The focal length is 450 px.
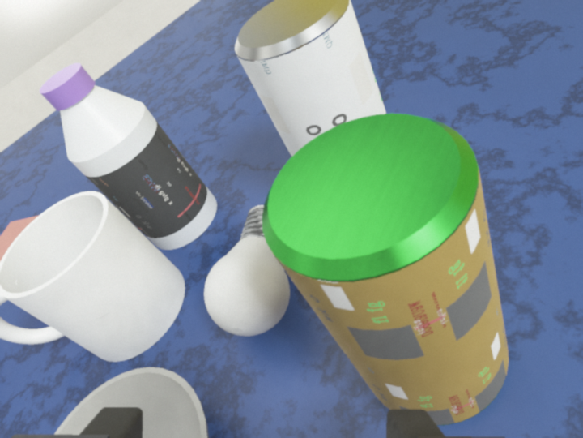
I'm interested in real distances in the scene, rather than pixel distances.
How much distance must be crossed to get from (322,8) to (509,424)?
0.206 m

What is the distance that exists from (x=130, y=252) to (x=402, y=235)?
201 millimetres

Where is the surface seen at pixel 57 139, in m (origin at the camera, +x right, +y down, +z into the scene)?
(-0.319, -0.108, 0.606)

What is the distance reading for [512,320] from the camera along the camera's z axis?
0.208 meters

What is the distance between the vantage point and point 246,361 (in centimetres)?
25.3

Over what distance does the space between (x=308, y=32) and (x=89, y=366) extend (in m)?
0.253

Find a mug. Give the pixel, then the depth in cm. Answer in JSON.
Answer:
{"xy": [97, 287], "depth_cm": 25.1}

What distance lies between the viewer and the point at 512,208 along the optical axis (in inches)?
9.76

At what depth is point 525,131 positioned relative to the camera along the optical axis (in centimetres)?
28.0

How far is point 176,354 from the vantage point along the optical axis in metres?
0.277

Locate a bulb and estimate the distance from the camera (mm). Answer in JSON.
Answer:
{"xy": [248, 284], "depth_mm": 231}

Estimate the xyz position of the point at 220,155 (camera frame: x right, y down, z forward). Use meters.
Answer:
(-0.065, -0.058, 0.408)

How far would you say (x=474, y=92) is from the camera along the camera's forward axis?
0.323 meters

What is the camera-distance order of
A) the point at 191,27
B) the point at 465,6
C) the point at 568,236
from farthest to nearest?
the point at 191,27
the point at 465,6
the point at 568,236

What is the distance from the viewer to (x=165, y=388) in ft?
0.796

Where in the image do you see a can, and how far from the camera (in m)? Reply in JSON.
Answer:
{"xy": [396, 259], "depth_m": 0.110}

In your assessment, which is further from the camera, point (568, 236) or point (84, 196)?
point (84, 196)

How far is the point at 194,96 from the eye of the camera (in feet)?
1.687

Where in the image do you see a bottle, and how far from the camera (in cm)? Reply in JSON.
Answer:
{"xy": [130, 159], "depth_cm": 28.9}

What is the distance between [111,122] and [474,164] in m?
0.232

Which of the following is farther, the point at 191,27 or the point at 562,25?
the point at 191,27
